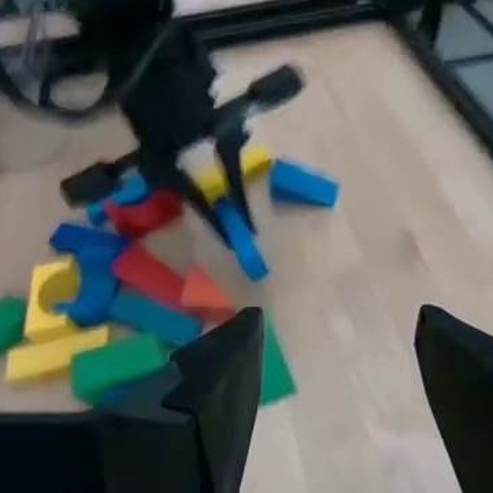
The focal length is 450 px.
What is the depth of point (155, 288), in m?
0.349
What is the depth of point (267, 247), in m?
0.384
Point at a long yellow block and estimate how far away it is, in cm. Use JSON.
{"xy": [37, 362], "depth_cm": 31.4}
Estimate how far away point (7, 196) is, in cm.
43.5
